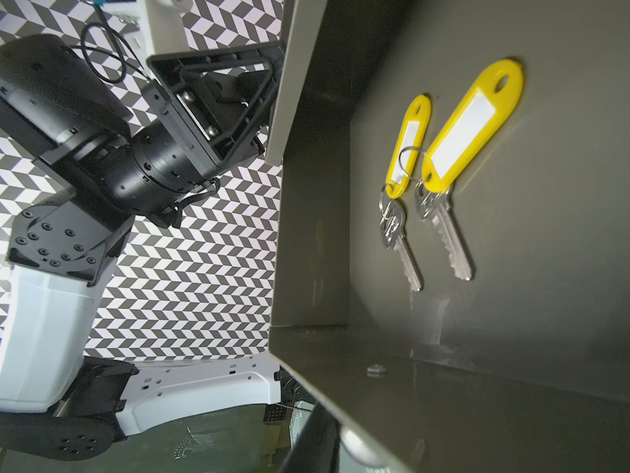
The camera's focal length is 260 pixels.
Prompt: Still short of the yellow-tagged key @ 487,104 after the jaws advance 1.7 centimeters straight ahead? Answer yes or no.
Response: Yes

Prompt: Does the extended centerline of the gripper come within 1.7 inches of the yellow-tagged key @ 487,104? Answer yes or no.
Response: No

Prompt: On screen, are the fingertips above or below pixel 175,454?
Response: Above

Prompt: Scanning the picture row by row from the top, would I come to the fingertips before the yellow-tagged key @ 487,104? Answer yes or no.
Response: No

